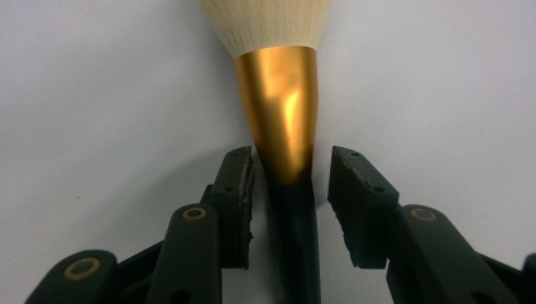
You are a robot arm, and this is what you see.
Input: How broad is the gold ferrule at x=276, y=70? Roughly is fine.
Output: 2 cm
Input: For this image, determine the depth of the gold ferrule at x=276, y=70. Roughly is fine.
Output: 8 cm
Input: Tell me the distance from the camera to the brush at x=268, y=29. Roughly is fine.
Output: 7 cm
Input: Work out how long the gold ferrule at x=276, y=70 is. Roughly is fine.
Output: 4 cm
